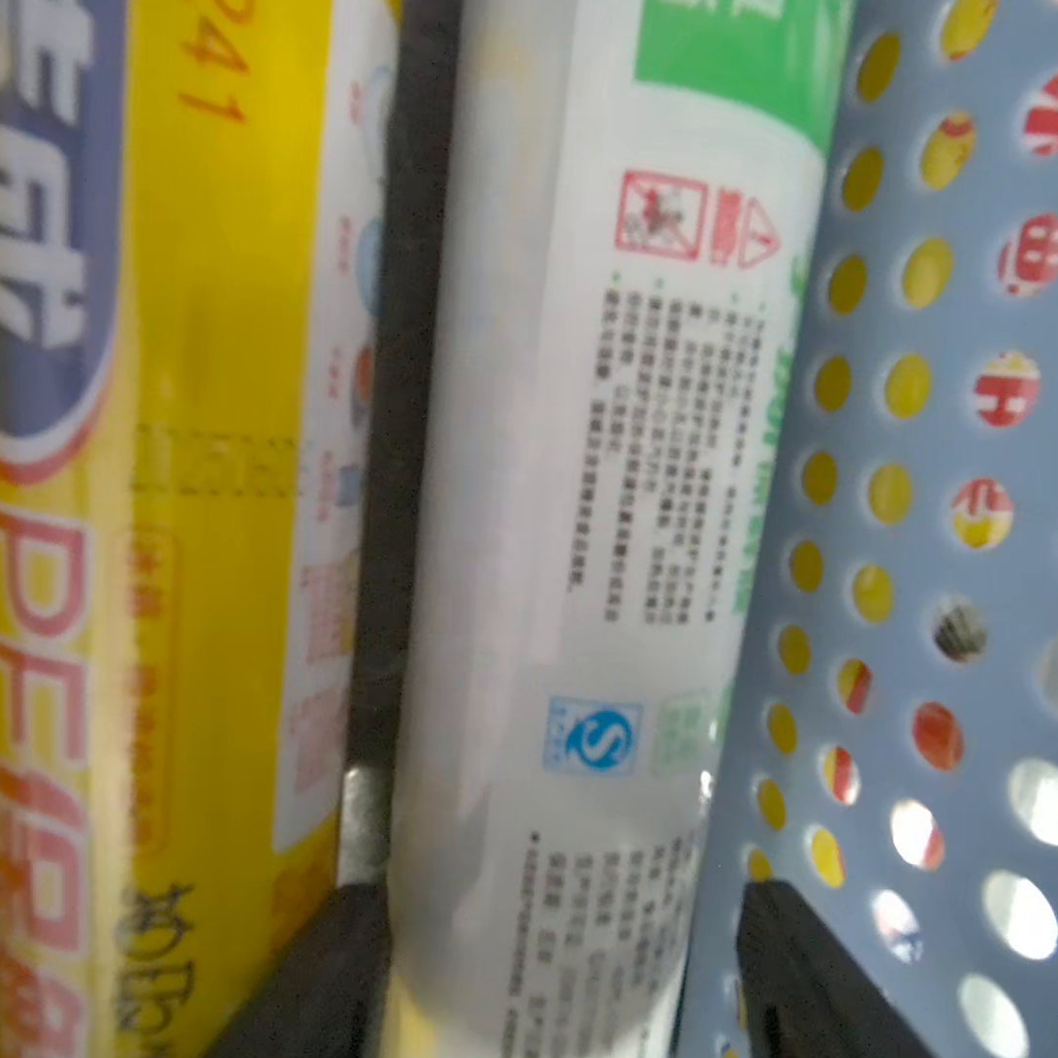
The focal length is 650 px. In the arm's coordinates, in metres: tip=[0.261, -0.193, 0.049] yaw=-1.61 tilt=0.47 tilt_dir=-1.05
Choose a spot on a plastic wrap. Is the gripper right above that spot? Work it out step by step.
Plastic wrap: pixel (173, 109)
Going straight down, the gripper lands at: (550, 916)
Offset right in the image ≈ -0.038 m
Offset up in the image ≈ 0.093 m
Image right, in the arm's axes = (cos(yaw), sin(yaw)) = (cos(-1.61), sin(-1.61)) = (-0.039, -0.999)
Image up, in the arm's axes = (-sin(yaw), cos(yaw)) = (0.999, -0.039)
Move = offset right * image right + offset up * image up = -0.038 * (-0.039, -0.999) + 0.093 * (0.999, -0.039) = (0.094, 0.034) m
New position = tip + move = (0.261, -0.193) + (0.094, 0.034) = (0.355, -0.159) m
Distance to move = sqrt(0.094^2 + 0.034^2) = 0.100 m
Lined up (within 0.02 m)? 0.100 >= 0.02, so no
